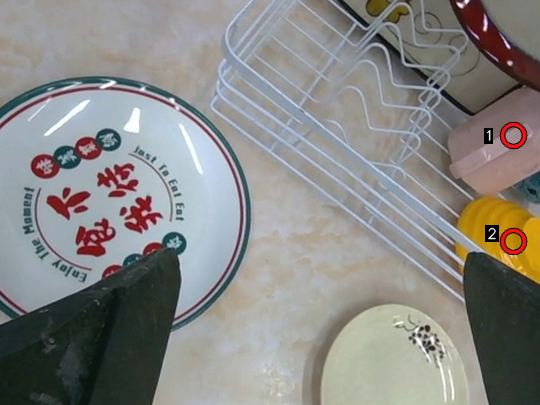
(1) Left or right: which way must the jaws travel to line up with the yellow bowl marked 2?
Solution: Right.
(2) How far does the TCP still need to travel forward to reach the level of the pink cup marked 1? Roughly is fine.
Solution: 254 mm.
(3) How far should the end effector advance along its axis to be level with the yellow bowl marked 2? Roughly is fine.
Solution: 189 mm.
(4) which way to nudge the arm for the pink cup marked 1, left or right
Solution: Right.
